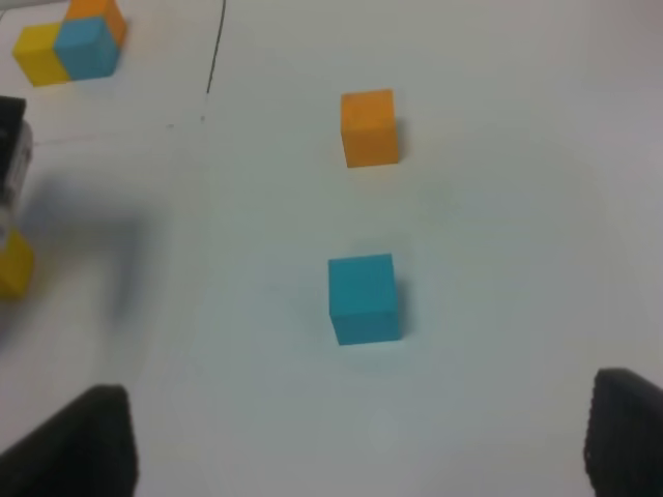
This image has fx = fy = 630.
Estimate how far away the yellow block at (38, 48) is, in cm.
57.7
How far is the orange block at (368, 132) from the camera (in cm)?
47.2
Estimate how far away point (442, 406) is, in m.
0.364
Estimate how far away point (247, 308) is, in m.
0.427
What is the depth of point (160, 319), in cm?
42.9
